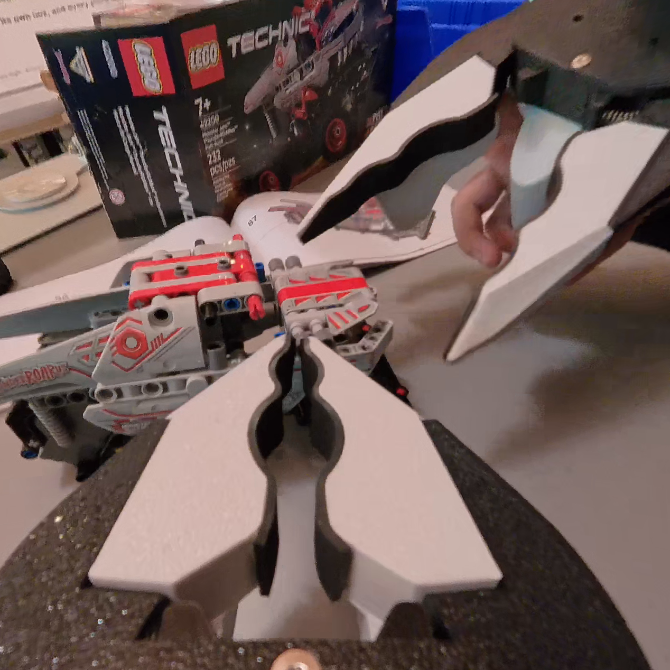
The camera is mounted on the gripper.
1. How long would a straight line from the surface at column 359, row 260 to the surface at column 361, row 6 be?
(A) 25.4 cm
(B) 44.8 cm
A
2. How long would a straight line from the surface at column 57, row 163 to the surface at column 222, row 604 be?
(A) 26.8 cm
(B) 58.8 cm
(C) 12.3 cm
B
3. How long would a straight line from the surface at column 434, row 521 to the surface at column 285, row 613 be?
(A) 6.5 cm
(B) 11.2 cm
B
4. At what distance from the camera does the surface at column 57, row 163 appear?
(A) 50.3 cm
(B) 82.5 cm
A
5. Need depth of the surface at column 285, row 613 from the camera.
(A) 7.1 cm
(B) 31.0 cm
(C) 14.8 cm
C
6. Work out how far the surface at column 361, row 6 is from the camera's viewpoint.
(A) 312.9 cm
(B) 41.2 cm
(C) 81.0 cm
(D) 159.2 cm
B
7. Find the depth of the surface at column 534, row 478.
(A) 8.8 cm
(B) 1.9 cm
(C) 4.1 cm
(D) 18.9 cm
D
